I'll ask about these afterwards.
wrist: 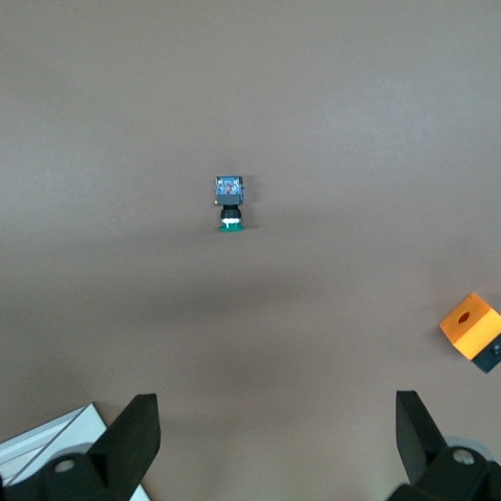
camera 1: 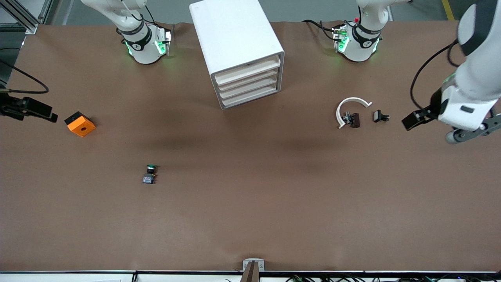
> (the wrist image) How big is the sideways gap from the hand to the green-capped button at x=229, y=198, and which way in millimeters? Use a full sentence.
The lateral shift required before the jaws line up with the green-capped button at x=229, y=198 is 89 millimeters to the left.
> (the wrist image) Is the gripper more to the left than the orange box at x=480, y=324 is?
yes
